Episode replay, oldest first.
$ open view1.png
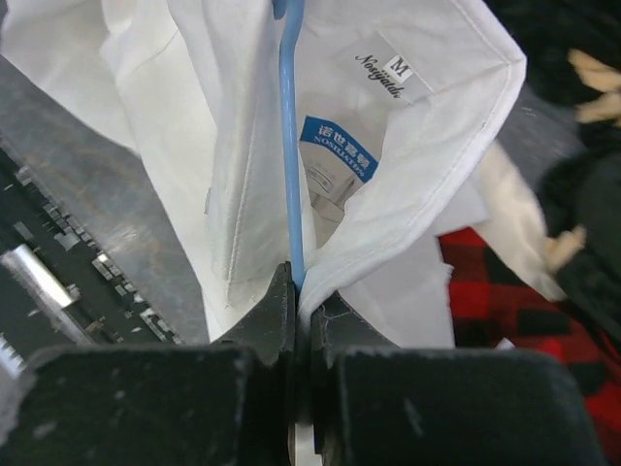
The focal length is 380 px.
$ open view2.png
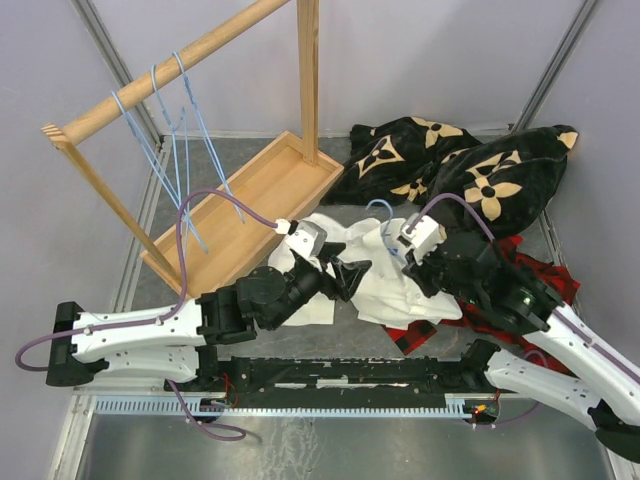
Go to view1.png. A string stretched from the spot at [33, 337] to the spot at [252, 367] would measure 397 mm.
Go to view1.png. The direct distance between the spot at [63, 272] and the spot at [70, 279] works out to 9 mm.
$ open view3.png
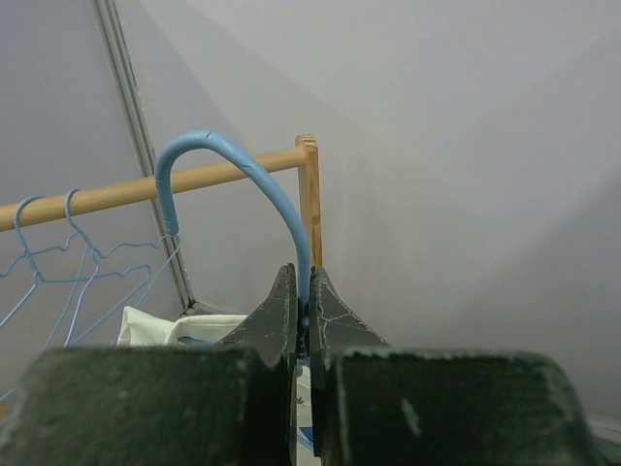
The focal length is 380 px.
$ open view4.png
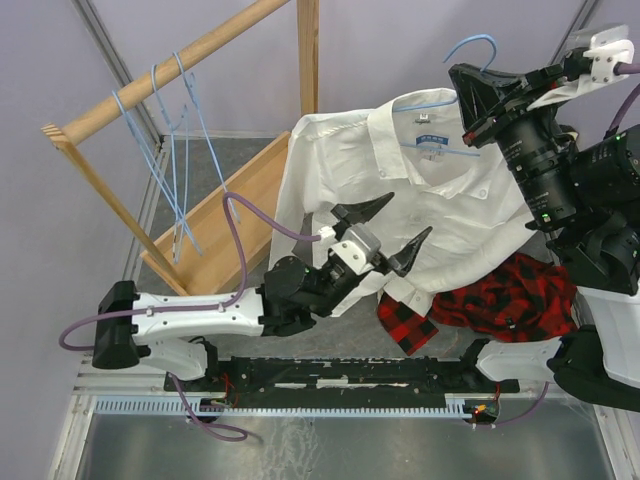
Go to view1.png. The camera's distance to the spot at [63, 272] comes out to 343 mm.
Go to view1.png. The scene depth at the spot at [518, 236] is 371 mm.
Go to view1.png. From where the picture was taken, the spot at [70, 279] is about 343 mm away.
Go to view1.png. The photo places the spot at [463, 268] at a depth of 335 mm.
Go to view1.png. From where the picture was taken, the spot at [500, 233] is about 373 mm away.
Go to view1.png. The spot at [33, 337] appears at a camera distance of 337 mm.
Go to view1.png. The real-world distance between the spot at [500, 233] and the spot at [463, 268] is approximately 72 mm.
